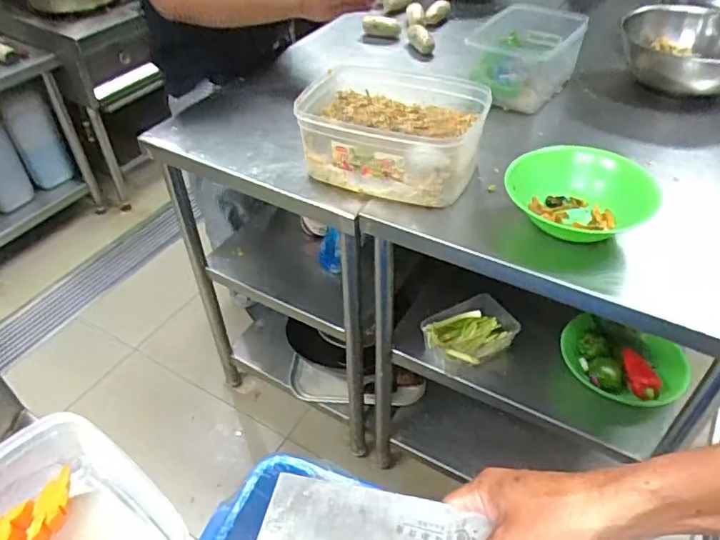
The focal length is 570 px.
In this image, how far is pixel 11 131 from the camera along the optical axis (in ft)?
5.942

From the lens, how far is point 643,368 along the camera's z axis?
1.010 m

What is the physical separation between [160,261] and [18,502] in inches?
50.13

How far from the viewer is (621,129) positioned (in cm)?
114.1

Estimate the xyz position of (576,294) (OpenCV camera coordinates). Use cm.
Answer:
(30.2, 3.4, 78.9)

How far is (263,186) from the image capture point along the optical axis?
0.975m

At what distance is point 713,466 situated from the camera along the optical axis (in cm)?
35.3

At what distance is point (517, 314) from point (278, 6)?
2.436 feet

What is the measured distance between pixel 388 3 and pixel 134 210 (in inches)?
49.08

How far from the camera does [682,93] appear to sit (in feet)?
3.600

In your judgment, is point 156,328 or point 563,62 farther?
point 156,328

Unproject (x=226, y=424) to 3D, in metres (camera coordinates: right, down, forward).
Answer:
(-0.362, 0.420, 1.543)

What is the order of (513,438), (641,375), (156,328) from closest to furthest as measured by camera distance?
(641,375), (513,438), (156,328)

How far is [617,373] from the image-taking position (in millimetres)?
1022

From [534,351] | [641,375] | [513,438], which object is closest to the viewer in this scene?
[641,375]

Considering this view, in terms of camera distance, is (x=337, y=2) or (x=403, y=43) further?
(x=403, y=43)

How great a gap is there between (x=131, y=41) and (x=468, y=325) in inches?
53.88

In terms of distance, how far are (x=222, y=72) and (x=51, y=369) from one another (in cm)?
98.6

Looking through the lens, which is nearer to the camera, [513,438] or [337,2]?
[337,2]

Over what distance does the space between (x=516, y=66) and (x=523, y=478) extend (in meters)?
0.869

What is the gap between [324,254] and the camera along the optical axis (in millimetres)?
1372

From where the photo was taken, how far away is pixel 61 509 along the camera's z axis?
510mm

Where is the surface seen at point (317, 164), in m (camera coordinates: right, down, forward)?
(-0.071, -0.175, 0.945)
